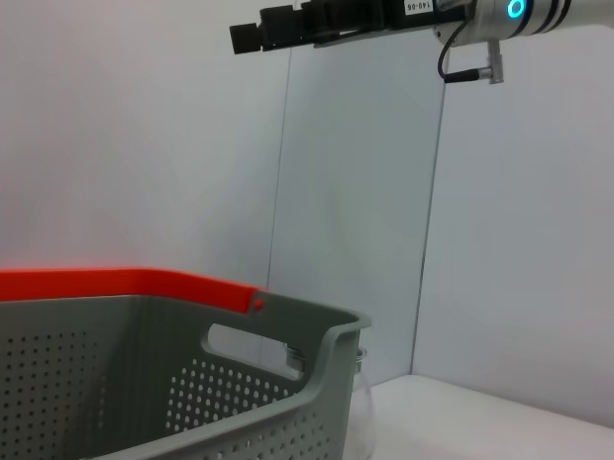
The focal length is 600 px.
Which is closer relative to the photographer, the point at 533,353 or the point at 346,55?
the point at 346,55

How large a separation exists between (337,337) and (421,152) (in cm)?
63.6

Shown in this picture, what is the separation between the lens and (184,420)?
20.85 inches

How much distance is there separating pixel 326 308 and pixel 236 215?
0.724 feet

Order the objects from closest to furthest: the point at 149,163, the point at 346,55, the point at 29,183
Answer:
the point at 29,183 < the point at 149,163 < the point at 346,55

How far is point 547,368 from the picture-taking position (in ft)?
2.93

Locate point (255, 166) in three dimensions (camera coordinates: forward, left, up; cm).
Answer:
(65.2, 5.6, 6.9)

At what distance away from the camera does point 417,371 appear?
3.296 ft

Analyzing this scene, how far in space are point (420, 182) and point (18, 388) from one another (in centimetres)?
66.2

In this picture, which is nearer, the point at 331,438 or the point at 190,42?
the point at 331,438

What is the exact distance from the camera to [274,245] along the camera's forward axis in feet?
2.27

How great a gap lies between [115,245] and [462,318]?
614 mm

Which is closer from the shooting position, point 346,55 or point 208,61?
point 208,61

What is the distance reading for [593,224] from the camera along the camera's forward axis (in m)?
0.86

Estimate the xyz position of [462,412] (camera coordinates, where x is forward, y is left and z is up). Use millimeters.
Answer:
(835, -214, -251)

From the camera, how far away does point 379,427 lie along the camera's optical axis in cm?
74.3

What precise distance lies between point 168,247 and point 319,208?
0.23m

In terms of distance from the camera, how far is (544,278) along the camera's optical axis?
896 mm

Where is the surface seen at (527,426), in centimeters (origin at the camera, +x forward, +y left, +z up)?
(80.1, -28.9, -25.9)

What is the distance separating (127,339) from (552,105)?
687 mm

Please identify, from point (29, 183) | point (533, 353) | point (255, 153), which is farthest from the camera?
point (533, 353)

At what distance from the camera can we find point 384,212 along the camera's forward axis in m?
0.88

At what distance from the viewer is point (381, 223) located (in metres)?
0.88
